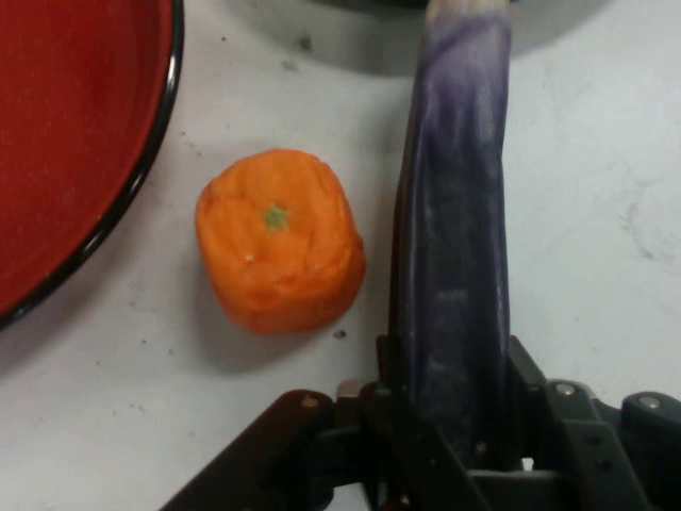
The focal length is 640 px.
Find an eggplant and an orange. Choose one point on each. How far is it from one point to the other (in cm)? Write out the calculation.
Eggplant: pixel (455, 245), depth ≈ 17.7 cm
Orange: pixel (280, 256), depth ≈ 19.7 cm
Difference in the image plane ≈ 5.0 cm
Depth difference = 19.7 − 17.7 = 2.0 cm
Distance = √(difference in the image plane² + depth difference²) = √(5.0² + 2.0²) = 5.4 cm
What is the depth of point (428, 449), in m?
0.108
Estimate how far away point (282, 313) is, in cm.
20.3
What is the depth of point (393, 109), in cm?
25.5
